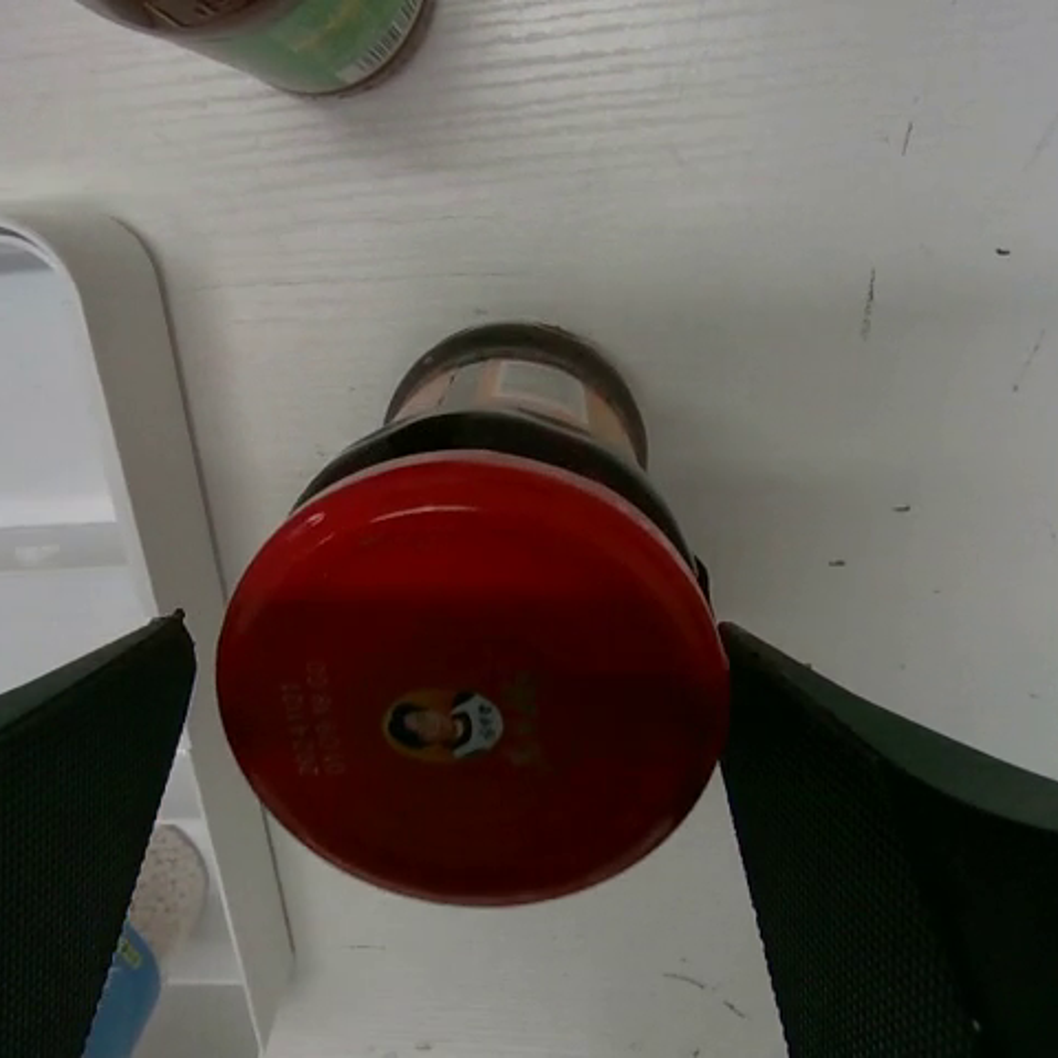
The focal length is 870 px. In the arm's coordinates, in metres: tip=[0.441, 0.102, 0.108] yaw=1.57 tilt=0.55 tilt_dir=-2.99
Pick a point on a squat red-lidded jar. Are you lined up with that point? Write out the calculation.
Squat red-lidded jar: pixel (474, 671)
Where the gripper would land: (446, 638)
Error right in the image ≈ 0.009 m
Error up in the image ≈ 0.015 m (as if seen from straight overhead; perspective puts the point's pixel below the landing spot)
Image right, in the arm's axes = (cos(yaw), sin(yaw)) = (cos(1.57), sin(1.57)) = (0.001, 1.000)
Image up, in the arm's axes = (-sin(yaw), cos(yaw)) = (-1.000, 0.001)
Move = error right · image right + error up · image up = 0.009 · (0.001, 1.000) + 0.015 · (-1.000, 0.001) = (-0.015, 0.009) m
New position = tip + move = (0.441, 0.102) + (-0.015, 0.009) = (0.426, 0.111) m
Length of the move = √((-0.015)² + 0.009²) = 0.017 m
Lined up (within 0.02 m)? 0.017 < 0.02, so yes
